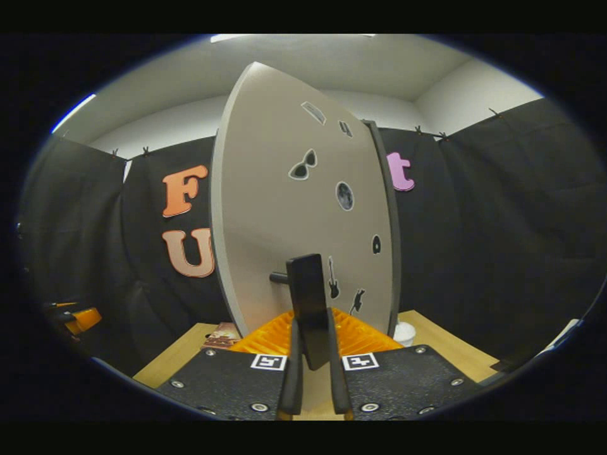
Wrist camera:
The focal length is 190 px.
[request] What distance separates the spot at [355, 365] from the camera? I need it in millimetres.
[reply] The camera is 59 millimetres from the spot at [355, 365].
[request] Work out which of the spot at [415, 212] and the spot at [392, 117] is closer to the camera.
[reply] Going with the spot at [415, 212].
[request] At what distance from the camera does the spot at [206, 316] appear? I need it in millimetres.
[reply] Roughly 894 millimetres.
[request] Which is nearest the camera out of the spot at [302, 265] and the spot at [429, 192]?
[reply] The spot at [302, 265] is closer.
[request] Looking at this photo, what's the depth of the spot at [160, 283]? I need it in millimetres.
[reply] Roughly 822 millimetres.
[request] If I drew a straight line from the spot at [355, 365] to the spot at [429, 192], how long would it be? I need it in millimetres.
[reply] Roughly 1152 millimetres.
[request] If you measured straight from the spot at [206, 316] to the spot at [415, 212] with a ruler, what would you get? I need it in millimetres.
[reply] My estimate is 1377 millimetres.
